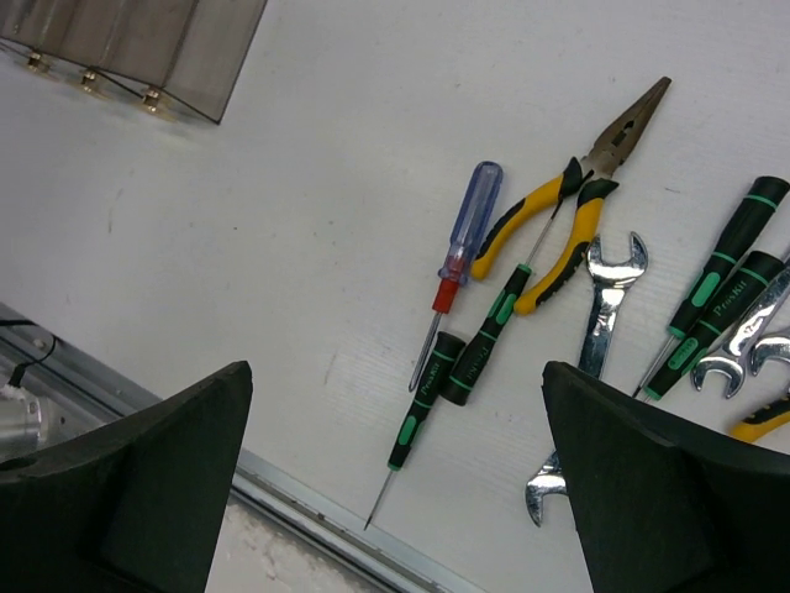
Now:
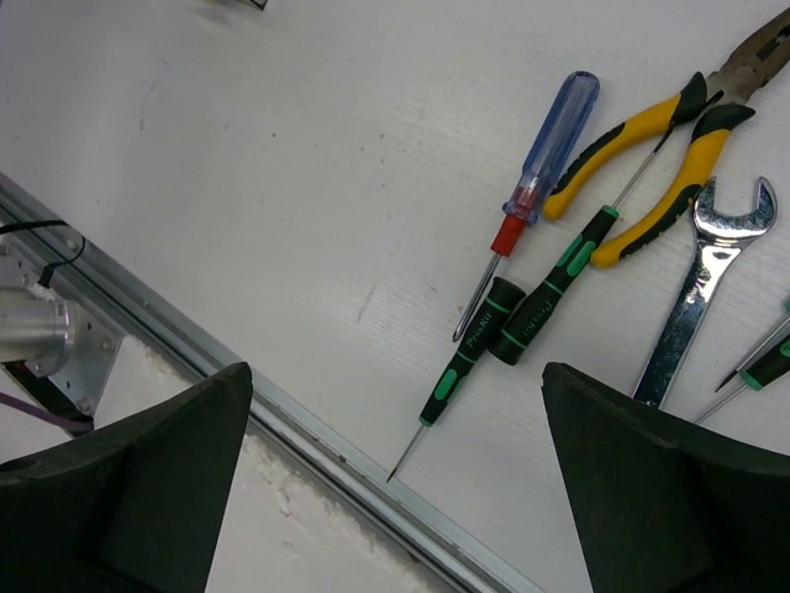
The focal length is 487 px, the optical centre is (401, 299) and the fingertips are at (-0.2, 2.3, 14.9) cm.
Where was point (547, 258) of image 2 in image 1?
[479, 312]
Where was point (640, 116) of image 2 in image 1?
[535, 193]
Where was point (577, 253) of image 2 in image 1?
[502, 305]
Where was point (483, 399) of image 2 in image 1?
[441, 440]
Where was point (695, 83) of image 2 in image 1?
[572, 165]
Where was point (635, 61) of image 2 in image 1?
[526, 151]
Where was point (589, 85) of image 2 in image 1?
[494, 172]
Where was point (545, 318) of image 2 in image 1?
[484, 362]
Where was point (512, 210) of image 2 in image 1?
[446, 275]
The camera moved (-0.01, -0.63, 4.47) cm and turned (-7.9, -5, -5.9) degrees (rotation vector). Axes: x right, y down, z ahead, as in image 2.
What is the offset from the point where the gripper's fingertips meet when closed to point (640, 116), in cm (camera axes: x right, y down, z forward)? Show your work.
Match in image 1: (535, 193)
Lens distortion: small
Corrected for the turn = (535, 193) rotated by (7.9, 5, 5.9) degrees = (603, 134)
Shift in x = 603 - 640 = -37 px
Pixels from centre = 603 - 401 = 202 px
Depth = (focal length * move right - pixels from centre * move ahead) / shift = (487 * (-0.01) - 202 * 4.47) / (-37) = (-4.87 - 902.94) / (-37) = -907.81 / (-37) = 24.5 cm
Right of the camera ~ 12.2 cm
Down from the camera ~ -9.3 cm
Offset = (right, down, depth) - fingertips = (12.2, -9.3, 24.5) - (-0.2, 2.3, 14.9) = (12.4, -11.6, 9.6) cm
Would closing now pinch that exact spot? no
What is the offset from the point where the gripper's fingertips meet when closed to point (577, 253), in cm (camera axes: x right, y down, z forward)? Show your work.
Match in image 1: (502, 305)
Lens distortion: small
Corrected for the turn = (502, 305) rotated by (7.9, 5, 5.9) degrees = (550, 250)
Shift in x = 550 - 577 = -27 px
Pixels from centre = 550 - 401 = 149 px
Depth = (focal length * move right - pixels from centre * move ahead) / shift = (487 * (-0.01) - 149 * 4.47) / (-27) = (-4.87 - 666.03) / (-27) = -670.9 / (-27) = 24.8 cm
Right of the camera = (x - centre x) * depth / focal length = (577 - 401) * 24.8 / 487 = 9.0 cm
Down from the camera = (y - centre y) * depth / focal length = (253 - 299) * 24.8 / 487 = -2.3 cm
Offset = (right, down, depth) - fingertips = (9.0, -2.3, 24.8) - (-0.2, 2.3, 14.9) = (9.2, -4.6, 9.9) cm
Would closing now pinch that exact spot? no
